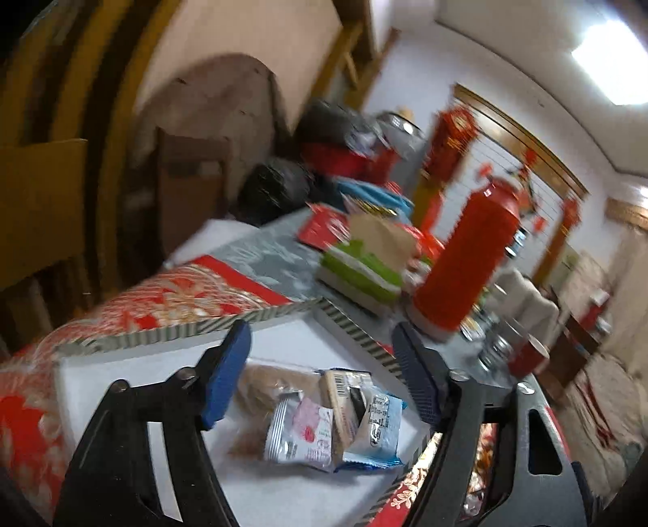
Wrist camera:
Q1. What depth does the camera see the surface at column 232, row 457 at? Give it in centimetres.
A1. 14.2 cm

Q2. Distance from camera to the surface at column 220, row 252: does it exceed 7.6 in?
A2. Yes

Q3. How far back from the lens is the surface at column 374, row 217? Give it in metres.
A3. 0.458 m

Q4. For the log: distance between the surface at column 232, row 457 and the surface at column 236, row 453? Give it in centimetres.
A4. 1.4 cm

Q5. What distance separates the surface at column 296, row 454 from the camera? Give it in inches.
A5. 5.1 in

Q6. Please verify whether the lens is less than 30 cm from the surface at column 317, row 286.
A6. No

